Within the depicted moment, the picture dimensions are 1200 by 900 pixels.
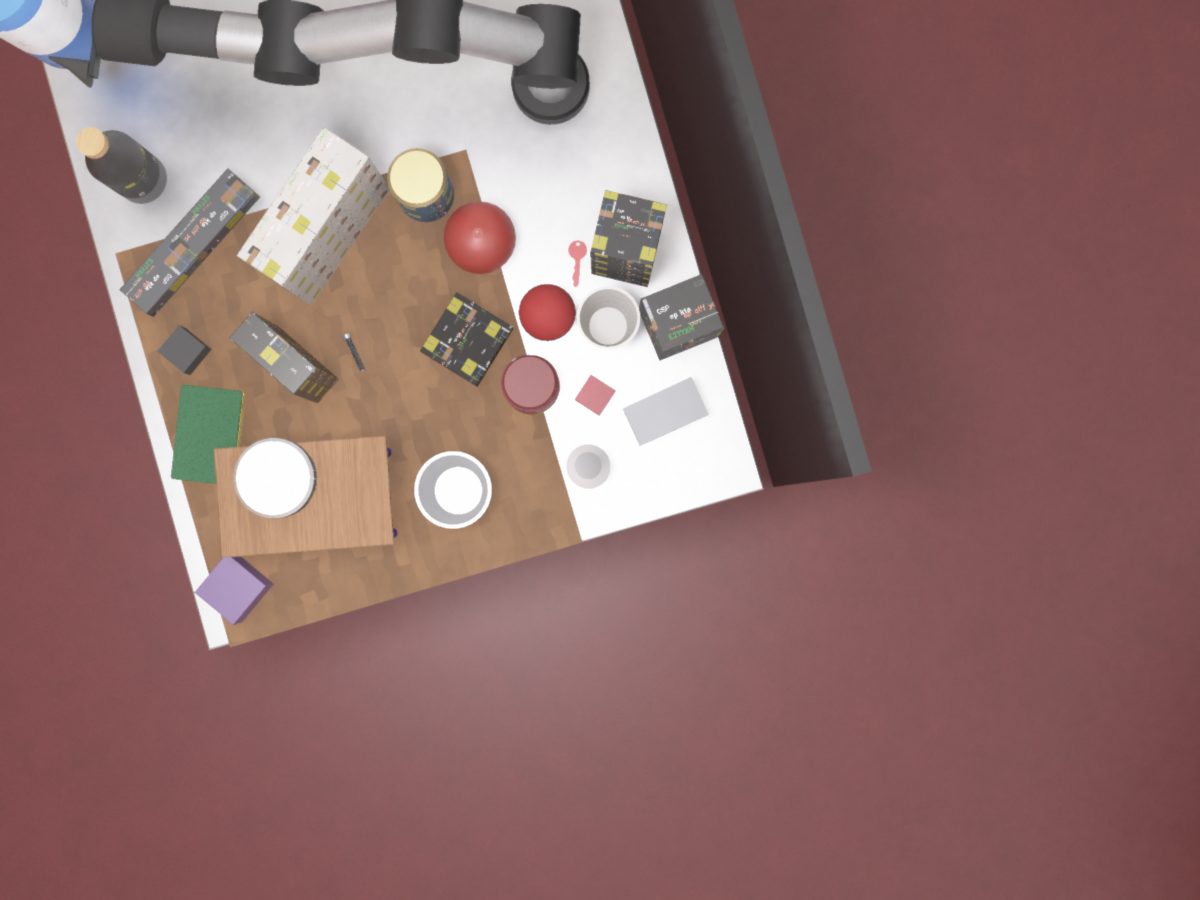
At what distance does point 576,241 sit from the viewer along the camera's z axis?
90.88 inches

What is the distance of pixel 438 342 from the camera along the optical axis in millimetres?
2276

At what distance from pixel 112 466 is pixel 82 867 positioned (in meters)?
0.604

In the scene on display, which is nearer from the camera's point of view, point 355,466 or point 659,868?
point 355,466

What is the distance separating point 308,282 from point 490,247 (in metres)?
0.207

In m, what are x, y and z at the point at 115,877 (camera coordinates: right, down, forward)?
(-0.728, 0.642, 2.979)

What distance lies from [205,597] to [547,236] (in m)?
0.570

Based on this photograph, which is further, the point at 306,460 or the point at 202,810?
the point at 202,810

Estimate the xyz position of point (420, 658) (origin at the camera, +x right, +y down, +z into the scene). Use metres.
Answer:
(-0.270, 0.314, 2.989)

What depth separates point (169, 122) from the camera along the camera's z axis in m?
2.316

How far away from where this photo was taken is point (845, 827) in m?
2.981

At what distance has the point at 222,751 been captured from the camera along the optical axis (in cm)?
298.5

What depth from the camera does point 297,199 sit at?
2.099m

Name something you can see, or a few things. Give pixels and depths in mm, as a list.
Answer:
- ball (547, 312): 2242 mm
- sponge (205, 430): 2278 mm

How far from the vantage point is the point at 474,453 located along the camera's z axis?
2.303m

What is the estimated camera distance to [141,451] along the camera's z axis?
2.999 meters

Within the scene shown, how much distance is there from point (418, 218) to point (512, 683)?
943 millimetres

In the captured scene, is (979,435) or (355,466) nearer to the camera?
(355,466)
